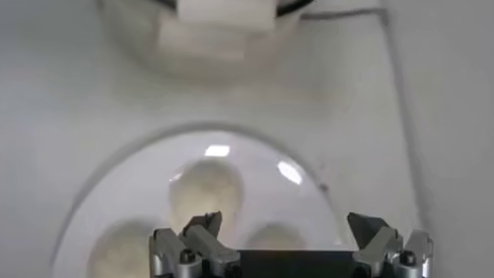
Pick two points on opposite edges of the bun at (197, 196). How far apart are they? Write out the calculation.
Real size ≈ 8.0 cm
Opposite edges: (171, 191), (240, 205)
Apparent size = √((240 - 171)² + (205 - 191)²) = 70 px
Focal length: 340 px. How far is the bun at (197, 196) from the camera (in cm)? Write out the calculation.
Distance = focal length · real size / apparent size = 340 · 8.0 / 70 = 38.9 cm
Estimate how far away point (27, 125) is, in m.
0.359
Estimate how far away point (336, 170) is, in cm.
43.3
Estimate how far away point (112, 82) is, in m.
0.394
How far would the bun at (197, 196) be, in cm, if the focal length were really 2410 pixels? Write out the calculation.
Distance = focal length · real size / apparent size = 2410 · 8.0 / 70 = 275.4 cm
